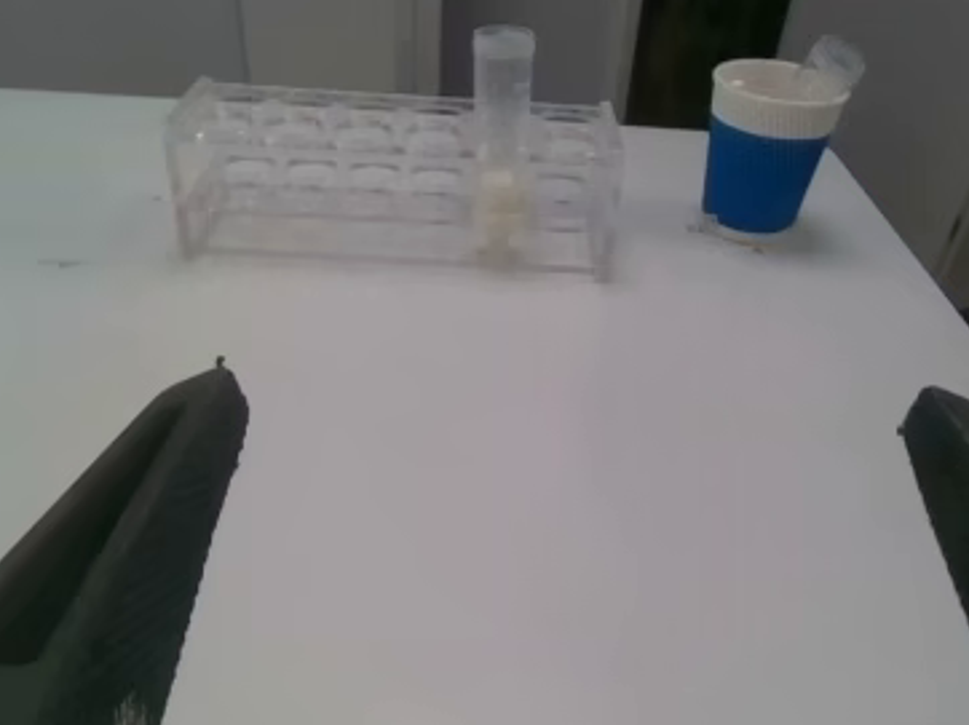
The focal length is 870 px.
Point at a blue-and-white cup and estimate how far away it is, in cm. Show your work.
Position in the image: (772, 127)
Edge pixels: (768, 233), (782, 62)
Size in the image = sqrt((782 - 768)^2 + (233 - 62)^2) = 172 px
Real size ≈ 10.3 cm
Depth = focal length * real size / size in the image = 870 * 10.3 / 172 = 52.1 cm
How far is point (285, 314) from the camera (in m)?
0.443
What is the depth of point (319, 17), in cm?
118.8
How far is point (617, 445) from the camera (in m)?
0.380
